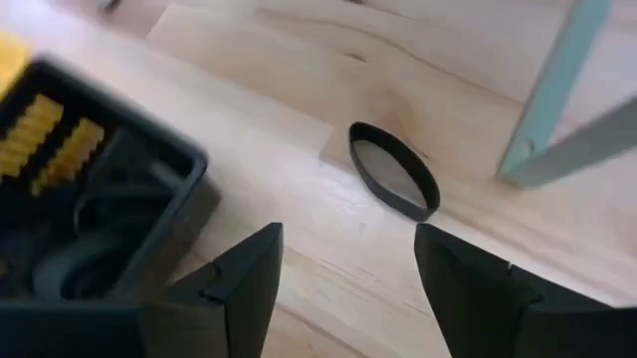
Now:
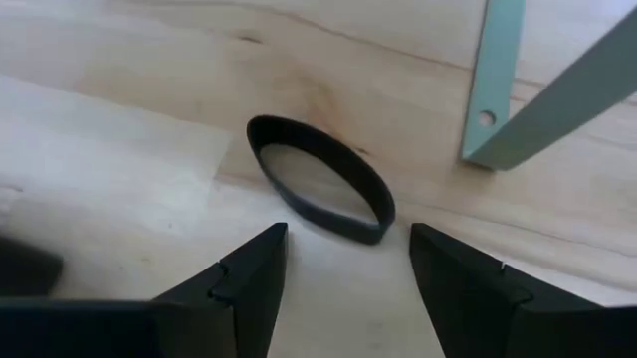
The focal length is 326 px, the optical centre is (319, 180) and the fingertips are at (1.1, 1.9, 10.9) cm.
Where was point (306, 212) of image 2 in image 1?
[377, 191]
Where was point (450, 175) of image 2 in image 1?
[488, 183]
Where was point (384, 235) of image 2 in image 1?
[429, 217]
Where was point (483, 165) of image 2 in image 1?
[514, 182]
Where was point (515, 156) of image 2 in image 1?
[539, 180]
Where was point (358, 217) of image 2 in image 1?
[413, 201]
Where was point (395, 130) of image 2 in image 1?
[453, 143]
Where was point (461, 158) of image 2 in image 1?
[498, 173]
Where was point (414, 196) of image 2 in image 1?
[458, 194]
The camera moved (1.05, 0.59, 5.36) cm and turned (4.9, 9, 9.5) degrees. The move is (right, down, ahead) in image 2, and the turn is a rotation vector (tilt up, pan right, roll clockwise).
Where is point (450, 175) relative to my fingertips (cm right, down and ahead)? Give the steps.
Same point in image 1: (488, 183)
Lens distortion: small
With the camera's turn undone = (488, 183) rotated by (-4.9, -9, -9.5) degrees = (428, 188)
Parallax in x = 428 - 450 = -22 px
Pixels from centre = 428 - 319 = 109 px
Depth = (focal length × move right - pixels from centre × move ahead) / parallax = (326 × 1.05 - 109 × 5.36) / (-22) = (342.3 - 584.24) / (-22) = -241.94 / (-22) = 11.0 cm
Right of the camera = (x - centre x) × depth / focal length = (450 - 319) × 11.0 / 326 = 4.4 cm
Down from the camera = (y - centre y) × depth / focal length = (175 - 180) × 11.0 / 326 = -0.2 cm
From the fingertips = (right, down, depth) - fingertips = (4.4, -0.2, 11.0) - (1.1, 1.9, 10.9) = (3.3, -2.1, 0.1) cm
Between the fingers? no
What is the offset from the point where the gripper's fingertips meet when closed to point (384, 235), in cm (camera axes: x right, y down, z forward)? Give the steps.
Same point in image 1: (429, 217)
Lens distortion: small
With the camera's turn undone = (429, 217) rotated by (-4.9, -9, -9.5) degrees = (382, 229)
Parallax in y = 229 - 235 = -6 px, too small to triangulate
Depth ≈ 11.3 cm
Right of the camera = (x - centre x) × depth / focal length = (384 - 319) × 11.3 / 326 = 2.3 cm
Down from the camera = (y - centre y) × depth / focal length = (235 - 180) × 11.3 / 326 = 1.9 cm
From the fingertips = (right, down, depth) - fingertips = (2.3, 1.9, 11.3) - (1.1, 1.9, 10.9) = (1.2, 0.0, 0.4) cm
Between the fingers? yes
